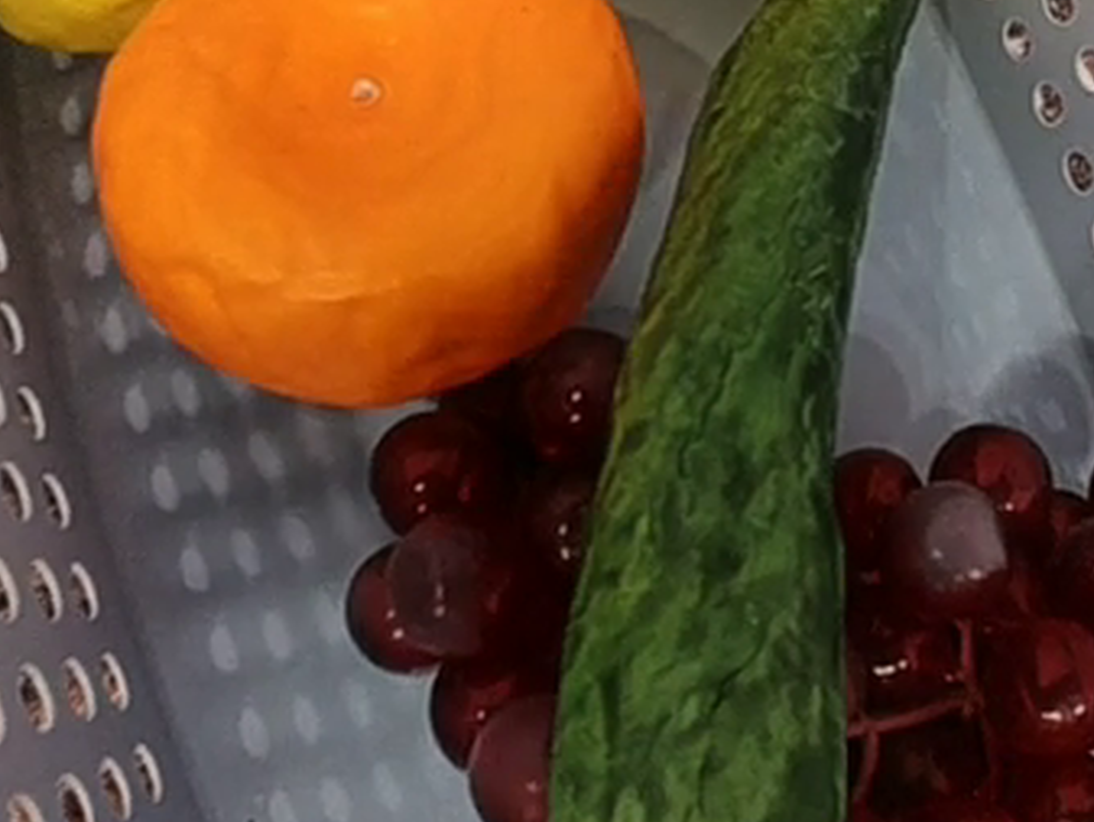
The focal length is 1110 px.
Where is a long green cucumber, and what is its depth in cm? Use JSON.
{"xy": [699, 752], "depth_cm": 8.8}
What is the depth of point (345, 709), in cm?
17.9
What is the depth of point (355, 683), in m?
0.18
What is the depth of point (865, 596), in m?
0.16
